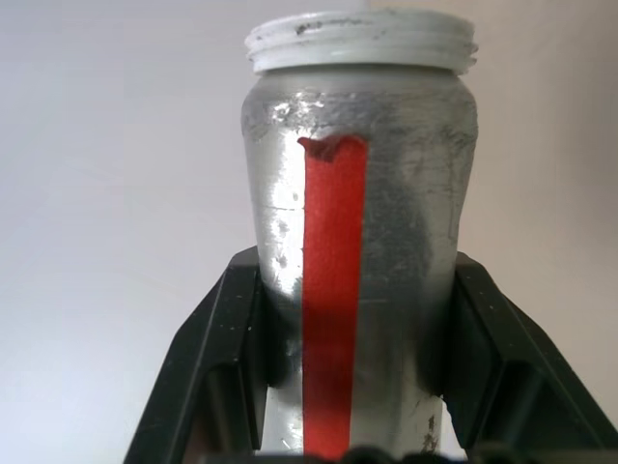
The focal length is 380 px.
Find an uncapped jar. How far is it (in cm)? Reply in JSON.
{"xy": [359, 252], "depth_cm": 6.1}
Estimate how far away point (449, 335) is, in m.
0.075
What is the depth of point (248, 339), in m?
0.061
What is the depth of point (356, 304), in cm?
6.4
